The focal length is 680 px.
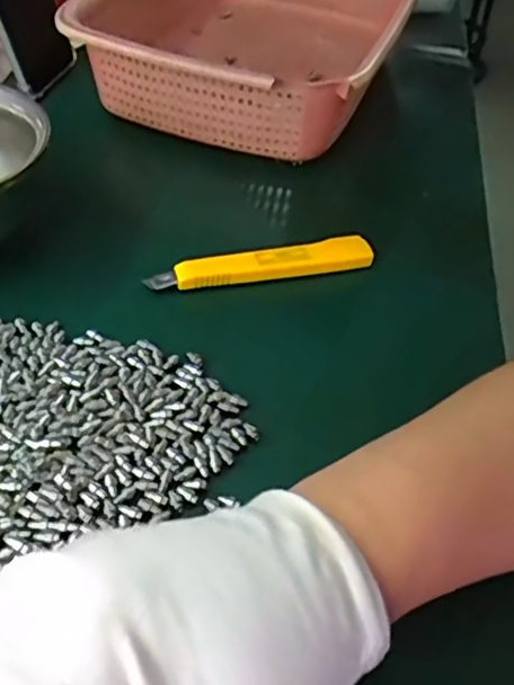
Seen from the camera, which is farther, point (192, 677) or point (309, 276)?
point (309, 276)

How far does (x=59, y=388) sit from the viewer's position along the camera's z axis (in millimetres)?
310

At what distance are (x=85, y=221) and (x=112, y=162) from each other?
50 mm

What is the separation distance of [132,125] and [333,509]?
0.361 m

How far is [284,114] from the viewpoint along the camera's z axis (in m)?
0.426

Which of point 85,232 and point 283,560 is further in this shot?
point 85,232

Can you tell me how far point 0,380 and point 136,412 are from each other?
66 mm

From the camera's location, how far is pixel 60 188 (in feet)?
1.625

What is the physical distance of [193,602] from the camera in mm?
163

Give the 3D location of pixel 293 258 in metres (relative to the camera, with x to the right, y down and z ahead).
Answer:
(0.020, -0.047, 0.380)

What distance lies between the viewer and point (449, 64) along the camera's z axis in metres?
0.609

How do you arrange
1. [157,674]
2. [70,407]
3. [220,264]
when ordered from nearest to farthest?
[157,674], [70,407], [220,264]

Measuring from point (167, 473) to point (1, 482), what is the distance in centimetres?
6.7

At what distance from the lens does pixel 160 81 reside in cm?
43.2

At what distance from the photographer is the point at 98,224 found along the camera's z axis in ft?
1.657

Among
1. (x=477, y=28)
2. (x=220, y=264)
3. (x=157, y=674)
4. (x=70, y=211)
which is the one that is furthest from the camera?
(x=477, y=28)

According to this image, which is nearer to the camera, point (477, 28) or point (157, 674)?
point (157, 674)

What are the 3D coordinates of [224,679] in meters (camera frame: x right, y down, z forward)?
(-0.008, 0.078, 0.160)

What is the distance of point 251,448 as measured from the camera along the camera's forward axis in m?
0.304

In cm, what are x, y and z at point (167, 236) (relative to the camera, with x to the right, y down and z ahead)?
(-6.7, -8.0, 50.7)

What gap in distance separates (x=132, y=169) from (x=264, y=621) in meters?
0.385

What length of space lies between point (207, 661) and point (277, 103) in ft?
1.130

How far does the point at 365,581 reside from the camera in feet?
0.613
